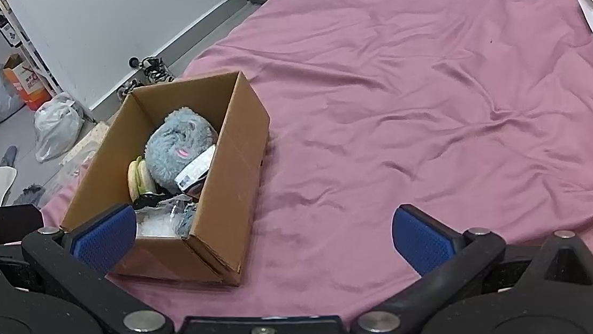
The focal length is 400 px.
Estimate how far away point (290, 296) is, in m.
0.306
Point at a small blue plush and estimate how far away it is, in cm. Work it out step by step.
Position in the image: (185, 135)
Opposite edges: (154, 180), (200, 115)
Apparent span = sqrt((200 - 154)^2 + (180 - 115)^2) = 80 px
Actual span ≈ 8.4 cm
Depth = focal length * actual span / apparent span = 400 * 8.4 / 80 = 42.0 cm
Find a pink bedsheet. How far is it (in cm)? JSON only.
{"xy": [461, 94], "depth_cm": 40.4}
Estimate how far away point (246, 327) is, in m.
0.056
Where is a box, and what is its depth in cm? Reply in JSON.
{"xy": [229, 205], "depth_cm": 33.3}
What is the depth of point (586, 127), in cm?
29.7
